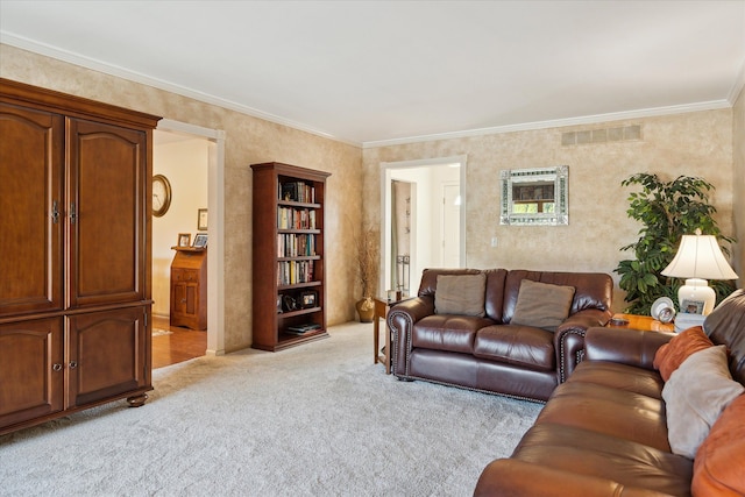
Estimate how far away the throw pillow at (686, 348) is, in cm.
229.5
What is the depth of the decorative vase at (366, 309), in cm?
648.8
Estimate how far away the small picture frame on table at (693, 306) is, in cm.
312.5
